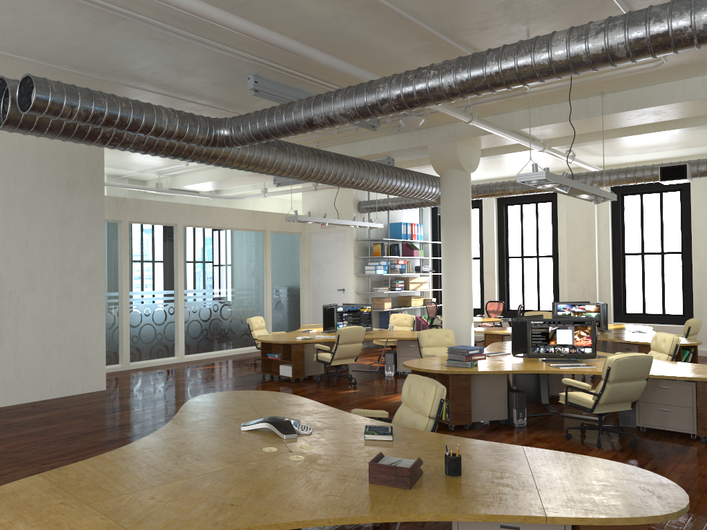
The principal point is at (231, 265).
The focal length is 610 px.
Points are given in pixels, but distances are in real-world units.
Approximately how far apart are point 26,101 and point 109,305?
6960 millimetres

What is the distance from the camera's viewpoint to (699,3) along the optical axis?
3938 mm

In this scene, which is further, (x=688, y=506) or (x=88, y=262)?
(x=88, y=262)

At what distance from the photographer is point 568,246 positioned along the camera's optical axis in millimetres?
15198

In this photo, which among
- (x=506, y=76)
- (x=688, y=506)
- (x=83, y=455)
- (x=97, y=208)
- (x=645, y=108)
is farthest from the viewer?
(x=97, y=208)

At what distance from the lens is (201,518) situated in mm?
2907

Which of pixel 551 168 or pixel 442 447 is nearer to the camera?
pixel 442 447

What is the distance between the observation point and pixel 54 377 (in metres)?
9.59

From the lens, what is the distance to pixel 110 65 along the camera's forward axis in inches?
290

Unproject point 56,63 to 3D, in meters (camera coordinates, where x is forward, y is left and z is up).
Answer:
(7.27, 2.08, 2.40)

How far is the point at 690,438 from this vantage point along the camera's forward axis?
689cm

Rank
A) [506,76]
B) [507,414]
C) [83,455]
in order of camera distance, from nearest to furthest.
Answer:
[506,76]
[83,455]
[507,414]

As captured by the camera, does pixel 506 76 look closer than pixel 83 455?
Yes

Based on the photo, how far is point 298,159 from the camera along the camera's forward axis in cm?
880

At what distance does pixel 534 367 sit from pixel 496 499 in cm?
489

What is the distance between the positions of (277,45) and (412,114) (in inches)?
184

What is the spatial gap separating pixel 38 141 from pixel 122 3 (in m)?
4.29

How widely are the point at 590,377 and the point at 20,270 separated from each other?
385 inches

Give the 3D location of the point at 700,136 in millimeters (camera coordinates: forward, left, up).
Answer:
(11615, -8902, 2443)

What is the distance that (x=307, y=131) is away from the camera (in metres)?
6.35

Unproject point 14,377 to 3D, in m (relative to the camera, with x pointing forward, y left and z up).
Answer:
(9.11, 3.23, -1.67)

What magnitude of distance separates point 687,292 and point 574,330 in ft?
27.9

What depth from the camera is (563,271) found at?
1549 cm
